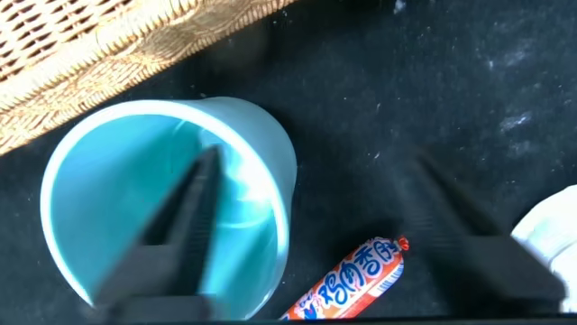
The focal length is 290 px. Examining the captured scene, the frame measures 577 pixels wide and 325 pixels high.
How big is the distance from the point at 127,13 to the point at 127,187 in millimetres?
69

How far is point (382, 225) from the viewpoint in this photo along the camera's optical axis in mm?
180

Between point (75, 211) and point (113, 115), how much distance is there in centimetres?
4.4

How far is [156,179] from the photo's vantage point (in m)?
0.146

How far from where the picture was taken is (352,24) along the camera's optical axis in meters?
0.152

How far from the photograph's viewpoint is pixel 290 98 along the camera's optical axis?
0.166 metres

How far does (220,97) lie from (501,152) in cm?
16.1

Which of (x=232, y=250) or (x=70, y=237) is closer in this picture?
(x=70, y=237)

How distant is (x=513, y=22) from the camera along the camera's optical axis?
14.3cm

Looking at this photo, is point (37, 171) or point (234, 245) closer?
point (234, 245)

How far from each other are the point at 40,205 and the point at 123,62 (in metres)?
0.142

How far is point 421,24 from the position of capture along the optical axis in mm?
148

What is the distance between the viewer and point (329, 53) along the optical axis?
0.157 meters

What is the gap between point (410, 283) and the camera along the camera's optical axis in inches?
7.39

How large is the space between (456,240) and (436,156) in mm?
99

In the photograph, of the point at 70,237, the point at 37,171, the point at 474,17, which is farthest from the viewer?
the point at 37,171

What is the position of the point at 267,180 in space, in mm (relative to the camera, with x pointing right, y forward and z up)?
(-4, 79, -5)

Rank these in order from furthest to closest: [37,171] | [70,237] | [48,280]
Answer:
[48,280], [37,171], [70,237]

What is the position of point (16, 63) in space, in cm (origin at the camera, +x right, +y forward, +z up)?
(-15.5, 16.8, 5.7)

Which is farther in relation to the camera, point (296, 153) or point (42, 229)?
point (42, 229)

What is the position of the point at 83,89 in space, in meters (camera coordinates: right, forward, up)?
(-0.104, 0.150, 0.037)

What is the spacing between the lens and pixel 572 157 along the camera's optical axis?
156 mm

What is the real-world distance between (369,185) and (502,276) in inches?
4.25
